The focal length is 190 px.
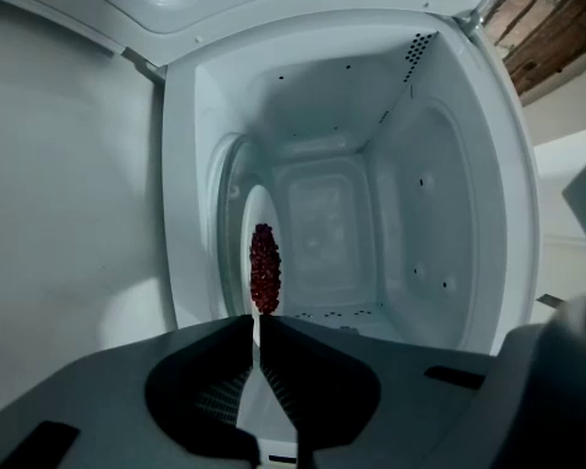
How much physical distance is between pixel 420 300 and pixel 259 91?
1.008 ft

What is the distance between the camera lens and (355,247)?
35.9 centimetres

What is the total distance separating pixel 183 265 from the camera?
0.102 meters

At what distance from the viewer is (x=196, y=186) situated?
0.330 ft

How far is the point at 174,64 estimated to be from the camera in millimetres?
88

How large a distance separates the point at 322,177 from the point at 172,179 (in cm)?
29.9

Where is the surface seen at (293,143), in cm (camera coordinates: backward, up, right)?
(-30.2, 15.6, 0.4)

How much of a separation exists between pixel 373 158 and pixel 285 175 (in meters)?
0.165

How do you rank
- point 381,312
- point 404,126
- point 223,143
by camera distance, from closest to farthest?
1. point 223,143
2. point 404,126
3. point 381,312

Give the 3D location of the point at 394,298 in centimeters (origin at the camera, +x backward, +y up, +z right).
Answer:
(-29.1, -10.3, 16.8)

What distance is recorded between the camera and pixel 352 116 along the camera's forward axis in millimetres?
225

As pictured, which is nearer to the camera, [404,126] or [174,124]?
[174,124]

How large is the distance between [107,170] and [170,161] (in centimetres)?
4.2

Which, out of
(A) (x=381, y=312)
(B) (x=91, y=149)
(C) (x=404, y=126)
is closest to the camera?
(B) (x=91, y=149)

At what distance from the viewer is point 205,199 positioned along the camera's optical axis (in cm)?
10.4

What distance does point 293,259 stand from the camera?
14.74 inches

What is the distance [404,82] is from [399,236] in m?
0.203

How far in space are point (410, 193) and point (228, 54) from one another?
24.5cm

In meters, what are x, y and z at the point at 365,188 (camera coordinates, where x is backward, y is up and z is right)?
(-0.348, 0.087, 0.140)

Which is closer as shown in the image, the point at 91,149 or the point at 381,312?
the point at 91,149

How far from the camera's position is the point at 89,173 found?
5.4 centimetres

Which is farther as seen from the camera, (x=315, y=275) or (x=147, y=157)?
(x=315, y=275)

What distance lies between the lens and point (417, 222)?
0.223 m
